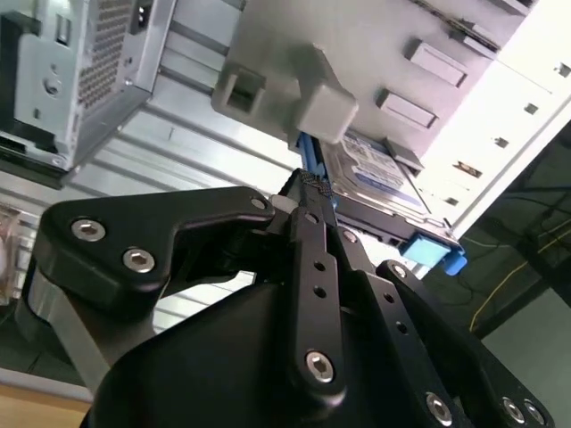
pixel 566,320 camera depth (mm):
1542
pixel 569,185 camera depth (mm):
1284
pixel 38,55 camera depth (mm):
156
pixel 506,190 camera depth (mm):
1282
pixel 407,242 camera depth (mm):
239
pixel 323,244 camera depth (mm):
107
